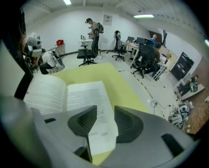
<question>Which is farther away in this picture, pixel 136,60 or the page near 99,108? Reply in plain English.</question>
<answer>Of the pair pixel 136,60 and the page near 99,108, the one farther out is pixel 136,60.</answer>
<question>Find the depth of pixel 136,108. Give it in meters. Reply in plain English.</question>
<answer>The estimated depth of pixel 136,108 from the camera is 0.20 m.</answer>
<question>Would pixel 73,63 be more than 4 m from the camera in this shot?</question>
<answer>No</answer>
<question>Is the separation between pixel 70,57 and the camera under 1 m?</question>
<answer>No</answer>
<question>What is the depth value of pixel 72,52, in meters? Reply in plain English.</question>
<answer>From the lens, pixel 72,52 is about 2.44 m away.</answer>
<question>depth from camera for pixel 119,75
Give it in meters. Reply in plain English.</question>
<answer>The depth of pixel 119,75 is 0.33 m.</answer>
<question>i need the depth for pixel 141,76
Give it in meters. Reply in plain English.</question>
<answer>Along the camera's viewing axis, pixel 141,76 is 1.56 m out.</answer>
